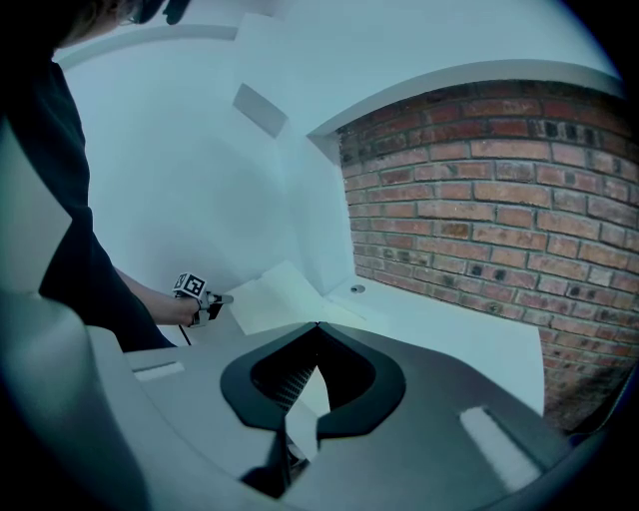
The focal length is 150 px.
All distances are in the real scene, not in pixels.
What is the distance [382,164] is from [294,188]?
35.7 cm

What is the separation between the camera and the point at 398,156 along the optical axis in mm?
420

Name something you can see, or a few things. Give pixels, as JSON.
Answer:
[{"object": "folder", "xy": [275, 295]}]

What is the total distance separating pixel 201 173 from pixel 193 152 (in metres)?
0.090

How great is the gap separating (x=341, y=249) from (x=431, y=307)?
1.473ft

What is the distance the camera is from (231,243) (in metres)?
0.552

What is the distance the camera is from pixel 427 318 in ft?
1.386

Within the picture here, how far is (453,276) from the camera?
0.407m

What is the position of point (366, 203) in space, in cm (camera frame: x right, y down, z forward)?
(19.2, -20.2, 58.4)

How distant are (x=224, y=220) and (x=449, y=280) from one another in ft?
2.801

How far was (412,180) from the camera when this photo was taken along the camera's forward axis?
419 millimetres

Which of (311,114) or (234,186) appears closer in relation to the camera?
(311,114)

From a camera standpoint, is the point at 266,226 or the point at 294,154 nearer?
the point at 294,154

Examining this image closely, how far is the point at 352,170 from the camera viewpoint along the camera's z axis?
574mm

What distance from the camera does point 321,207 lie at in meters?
0.605

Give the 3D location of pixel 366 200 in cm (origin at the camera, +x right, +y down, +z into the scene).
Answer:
(19.1, -21.3, 57.9)

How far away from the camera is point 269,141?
21.67 inches
